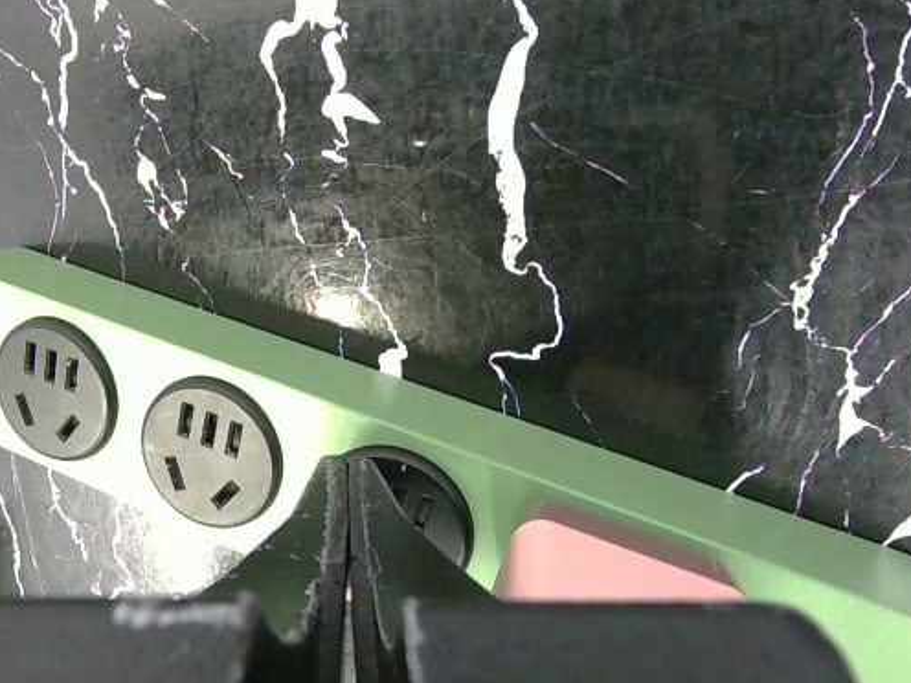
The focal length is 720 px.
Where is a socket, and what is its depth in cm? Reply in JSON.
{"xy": [52, 379], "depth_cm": 17.5}
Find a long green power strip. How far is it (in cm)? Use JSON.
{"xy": [869, 595], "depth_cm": 13.0}
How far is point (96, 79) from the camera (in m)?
0.184
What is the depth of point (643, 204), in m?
0.148
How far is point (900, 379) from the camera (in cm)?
14.1
